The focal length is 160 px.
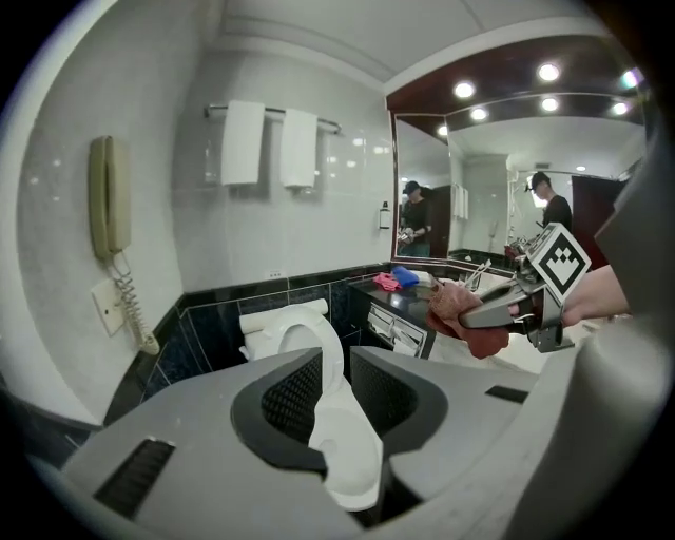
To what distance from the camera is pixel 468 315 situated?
18.2 centimetres

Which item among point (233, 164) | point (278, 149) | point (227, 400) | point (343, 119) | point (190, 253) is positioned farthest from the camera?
point (343, 119)

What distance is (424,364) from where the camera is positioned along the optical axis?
6.8 centimetres

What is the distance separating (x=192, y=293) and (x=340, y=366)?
0.71 meters

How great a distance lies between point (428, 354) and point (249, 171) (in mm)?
946

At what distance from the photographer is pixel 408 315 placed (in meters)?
0.58

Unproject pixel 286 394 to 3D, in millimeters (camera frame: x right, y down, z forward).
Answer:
(-24, 64, 66)

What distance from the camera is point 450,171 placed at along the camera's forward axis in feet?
2.73

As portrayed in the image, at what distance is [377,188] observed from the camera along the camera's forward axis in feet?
2.89

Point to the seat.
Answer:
[354,464]

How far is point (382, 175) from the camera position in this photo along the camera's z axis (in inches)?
34.66

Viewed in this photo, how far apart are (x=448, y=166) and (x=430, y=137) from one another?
234 millimetres

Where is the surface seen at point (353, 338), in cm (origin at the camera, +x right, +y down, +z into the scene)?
(13.6, 49.3, 104.9)

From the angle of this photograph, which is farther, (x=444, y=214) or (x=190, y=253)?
(x=444, y=214)

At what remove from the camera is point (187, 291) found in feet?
1.68

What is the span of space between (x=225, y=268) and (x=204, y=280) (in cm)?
10.3

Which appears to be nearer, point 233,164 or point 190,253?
point 233,164

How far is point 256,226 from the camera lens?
61.2cm
